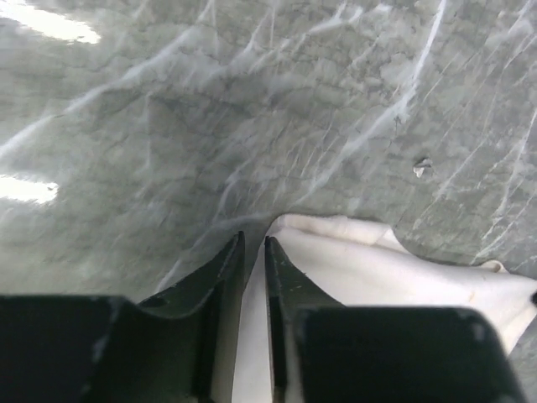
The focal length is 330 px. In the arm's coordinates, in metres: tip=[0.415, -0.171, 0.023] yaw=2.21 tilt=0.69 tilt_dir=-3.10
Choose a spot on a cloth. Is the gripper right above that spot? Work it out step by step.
Cloth: at (355, 259)
Spot straight below the gripper: (246, 234)
Error right in the picture: about 0.056 m
Error up in the picture: about -0.019 m
Picture right, in the arm's axes = (cos(yaw), sin(yaw)) = (cos(2.21), sin(2.21)) = (-0.597, 0.803)
Picture up, in the arm's axes = (-sin(yaw), cos(yaw)) = (-0.803, -0.597)
Move = error right * picture right + error up * picture up = 0.056 * (-0.597, 0.803) + (-0.019) * (-0.803, -0.597) = (-0.018, 0.056) m
Target = tip + move = (0.415, -0.171) + (-0.018, 0.056) = (0.397, -0.115) m
Length of the move = sqrt((-0.018)^2 + 0.056^2) = 0.059 m
Lined up (within 0.02 m)? 0.059 >= 0.02, so no
